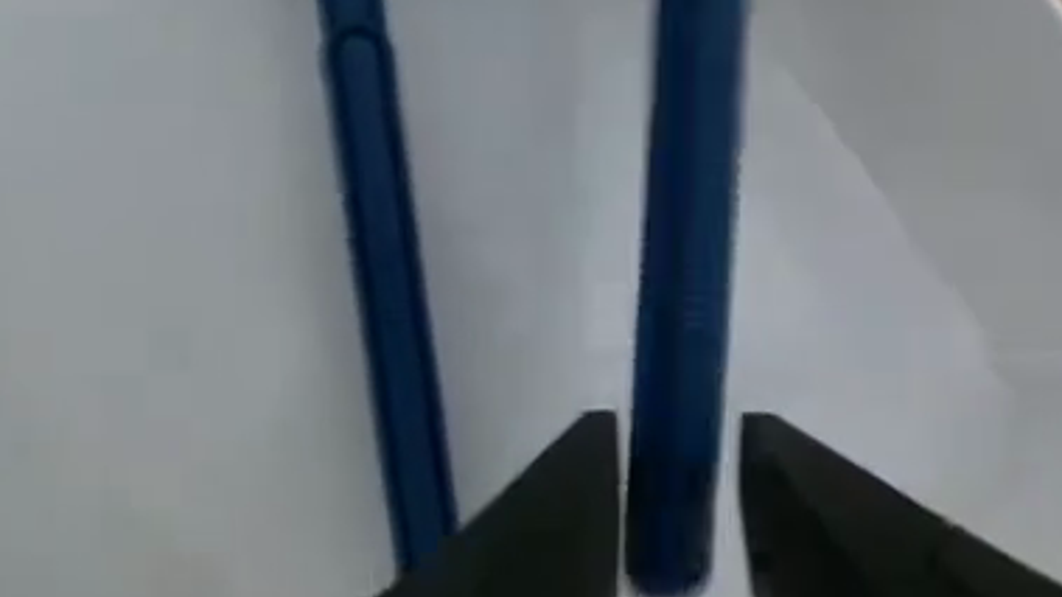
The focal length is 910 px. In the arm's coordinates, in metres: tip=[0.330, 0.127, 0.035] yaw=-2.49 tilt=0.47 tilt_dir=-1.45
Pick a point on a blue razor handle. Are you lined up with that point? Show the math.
Blue razor handle: pixel (679, 211)
Going straight down, the gripper lands at: (685, 460)
Gap right in the image ~ -0.004 m
Gap up in the image ~ 0.028 m
Image right, in the arm's axes = (cos(yaw), sin(yaw)) = (cos(-2.49), sin(-2.49)) = (-0.795, -0.606)
Image up, in the arm's axes = (-sin(yaw), cos(yaw)) = (0.606, -0.795)
Move = gap right * image right + gap up * image up = -0.004 * (-0.795, -0.606) + 0.028 * (0.606, -0.795) = (0.020, -0.020) m
Goal = tip + move = (0.330, 0.127) + (0.020, -0.020) = (0.350, 0.107) m
Length of the move = sqrt(0.020**2 + (-0.020)**2) = 0.028 m
Lined up (within 0.02 m)? 0.028 >= 0.02, so no
